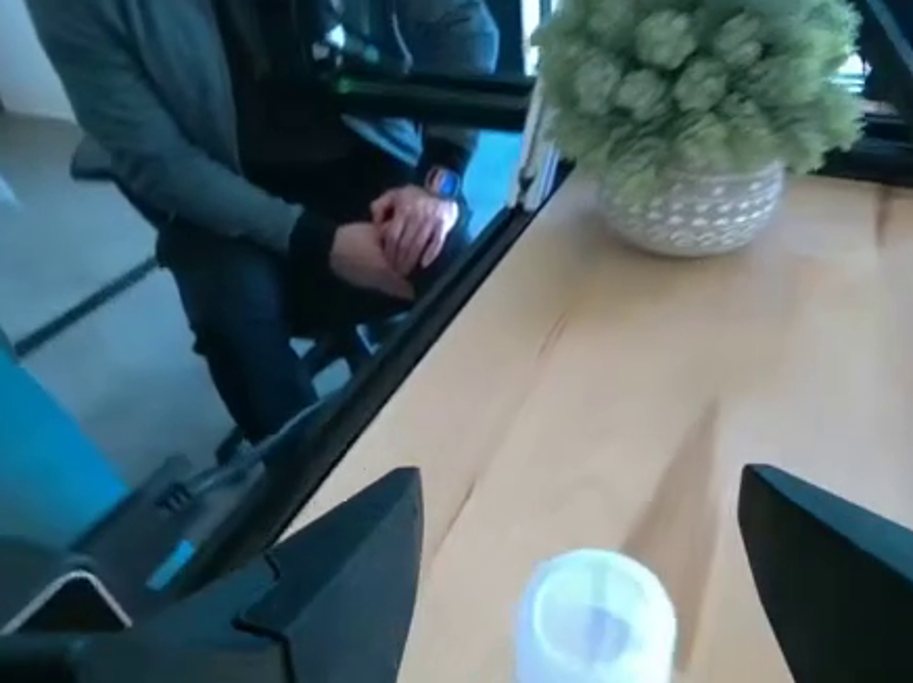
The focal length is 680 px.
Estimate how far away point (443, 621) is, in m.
0.198
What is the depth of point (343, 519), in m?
0.083
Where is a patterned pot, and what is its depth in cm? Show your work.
Pixel: (707, 216)
Edges: (606, 221), (777, 206)
Apparent span = sqrt((777 - 606)^2 + (221 - 206)^2) = 172 px
Real span ≈ 8.3 cm
Depth = focal length * real span / apparent span = 680 * 8.3 / 172 = 32.8 cm
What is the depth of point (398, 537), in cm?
8.9
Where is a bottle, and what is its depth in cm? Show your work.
Pixel: (594, 633)
Edges: (517, 650), (673, 650)
Apparent span = 673 - 517 = 156 px
Real span ≈ 3.0 cm
Depth = focal length * real span / apparent span = 680 * 3.0 / 156 = 13.1 cm
